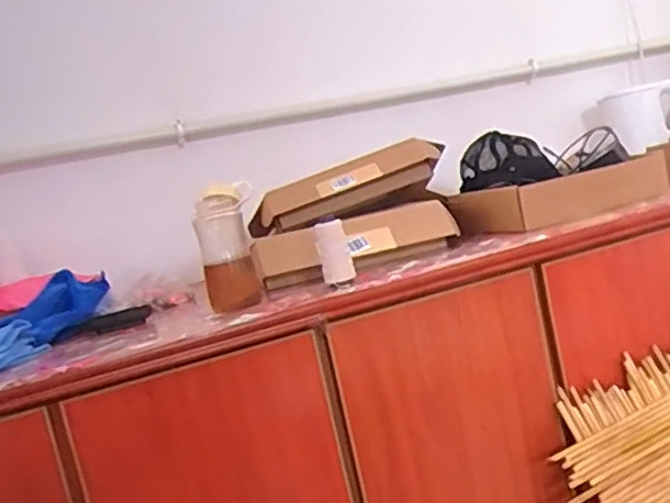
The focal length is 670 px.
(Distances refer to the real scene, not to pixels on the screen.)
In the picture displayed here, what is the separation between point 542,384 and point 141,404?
63.9cm

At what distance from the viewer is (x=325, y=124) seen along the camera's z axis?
1808 mm

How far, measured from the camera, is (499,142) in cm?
141.2

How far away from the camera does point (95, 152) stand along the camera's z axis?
1599 millimetres

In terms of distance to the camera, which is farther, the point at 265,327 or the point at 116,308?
the point at 116,308

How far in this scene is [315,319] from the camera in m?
1.02

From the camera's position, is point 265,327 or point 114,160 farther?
point 114,160

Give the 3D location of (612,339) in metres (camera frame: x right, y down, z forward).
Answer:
(0.474, 0.151, 1.146)

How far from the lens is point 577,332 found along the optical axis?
1.13 meters

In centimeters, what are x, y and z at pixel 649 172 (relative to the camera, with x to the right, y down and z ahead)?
(59.2, -14.8, 126.2)

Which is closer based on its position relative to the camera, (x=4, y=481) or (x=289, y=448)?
(x=4, y=481)

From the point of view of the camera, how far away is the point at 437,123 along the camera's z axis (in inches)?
74.37

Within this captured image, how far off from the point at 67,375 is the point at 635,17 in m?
1.72

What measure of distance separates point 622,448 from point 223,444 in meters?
0.65

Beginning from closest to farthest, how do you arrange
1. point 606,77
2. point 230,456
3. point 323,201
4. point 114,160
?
point 230,456
point 323,201
point 114,160
point 606,77

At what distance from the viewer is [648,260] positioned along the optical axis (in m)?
1.16

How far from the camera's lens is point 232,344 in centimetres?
98.4

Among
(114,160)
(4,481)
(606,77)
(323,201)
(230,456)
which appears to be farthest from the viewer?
(606,77)

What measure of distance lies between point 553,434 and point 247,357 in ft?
1.70

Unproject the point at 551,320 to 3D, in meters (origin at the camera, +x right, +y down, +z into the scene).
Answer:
(0.363, 0.115, 1.121)

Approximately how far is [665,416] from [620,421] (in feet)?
0.25

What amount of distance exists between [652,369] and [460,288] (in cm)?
38.8

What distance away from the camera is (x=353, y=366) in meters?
1.05
